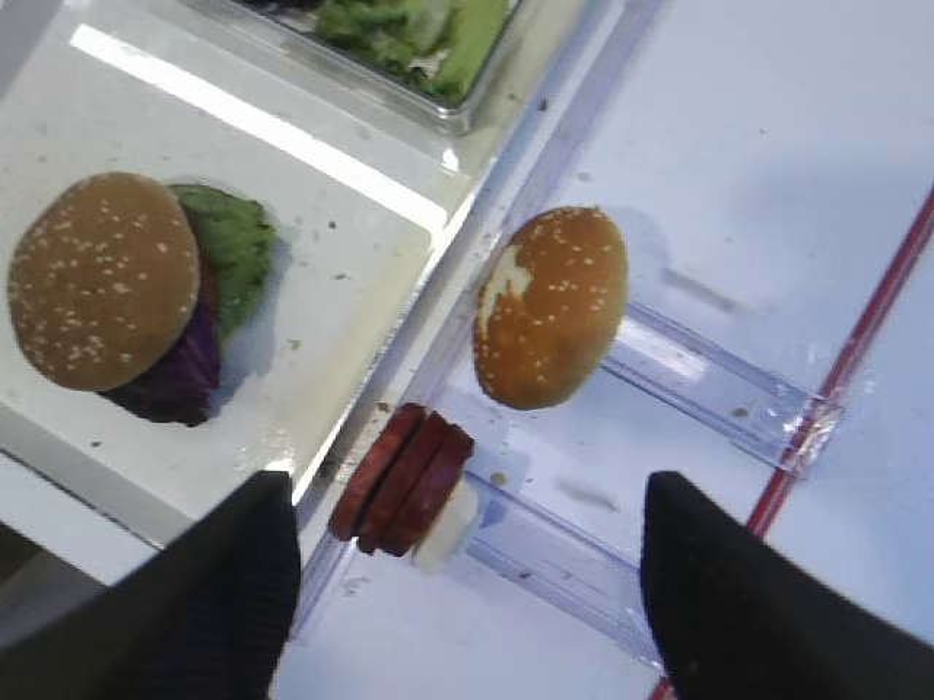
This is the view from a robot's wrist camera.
the red strip near 861,339 left or right of hand - right
range to the red strip near 861,339 - 0.339 metres
